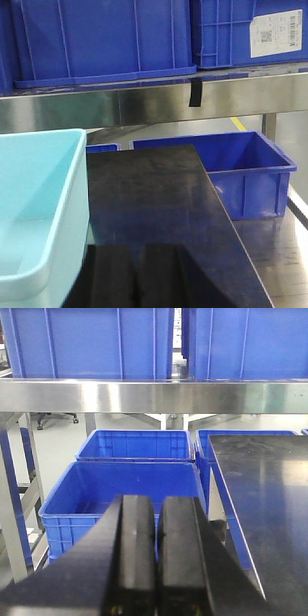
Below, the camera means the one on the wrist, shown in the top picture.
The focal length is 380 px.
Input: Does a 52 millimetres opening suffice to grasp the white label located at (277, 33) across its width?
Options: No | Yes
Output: No
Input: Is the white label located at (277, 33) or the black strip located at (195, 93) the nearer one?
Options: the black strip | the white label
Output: the black strip
